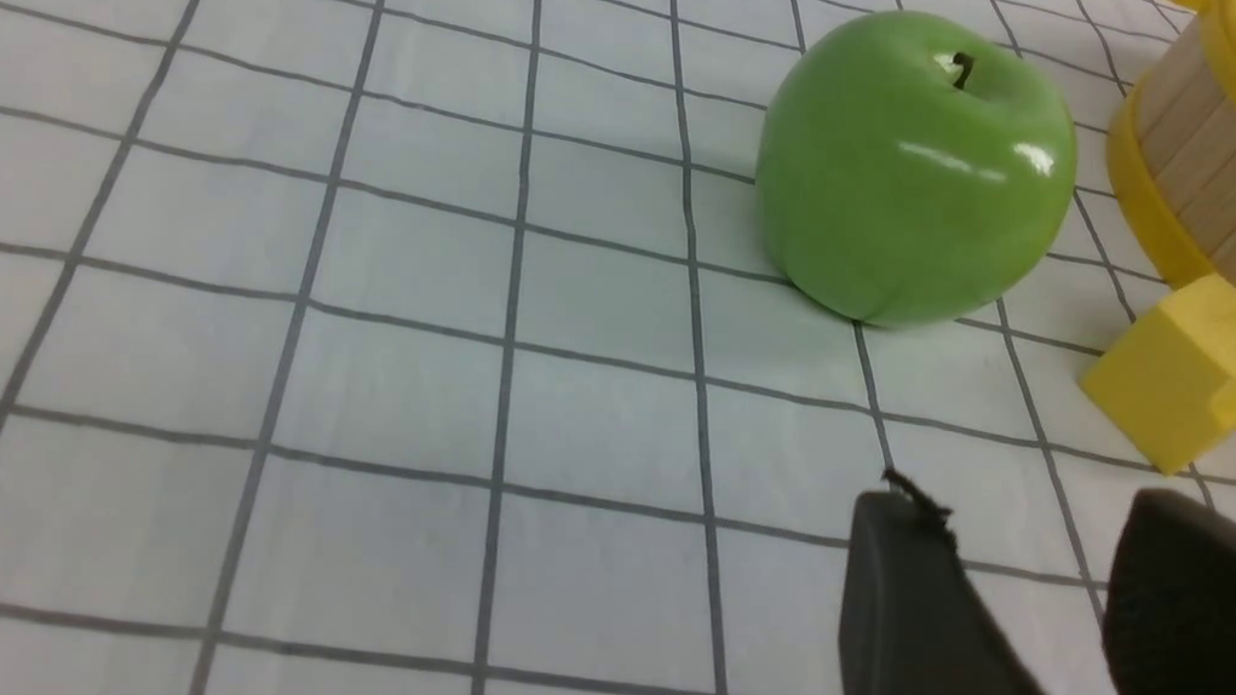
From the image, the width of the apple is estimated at 3 in.
